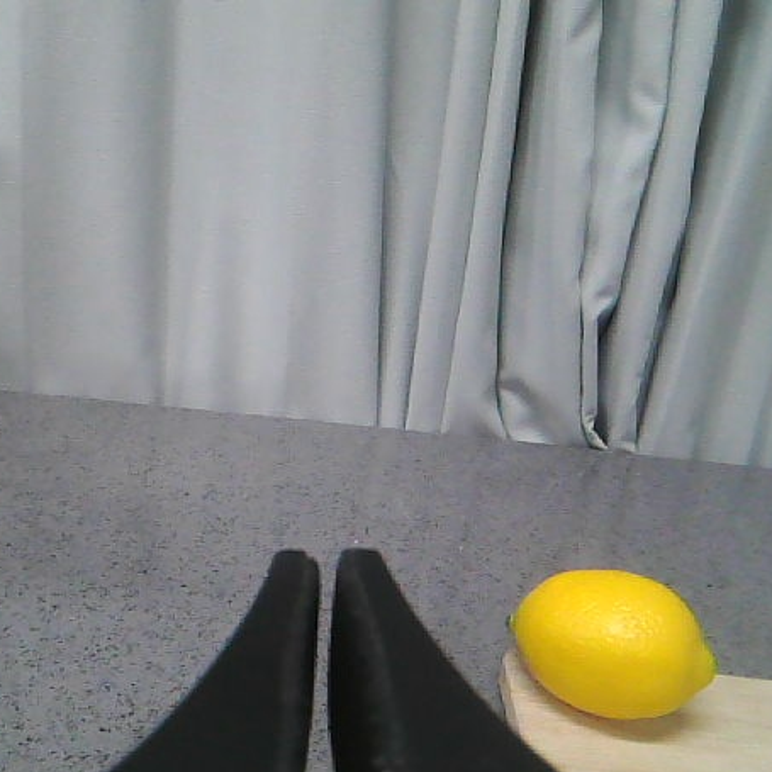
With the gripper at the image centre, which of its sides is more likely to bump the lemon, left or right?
Right
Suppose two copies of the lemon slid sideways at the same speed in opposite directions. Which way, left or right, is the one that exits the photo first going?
Right
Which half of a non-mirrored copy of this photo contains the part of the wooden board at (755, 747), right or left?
Right
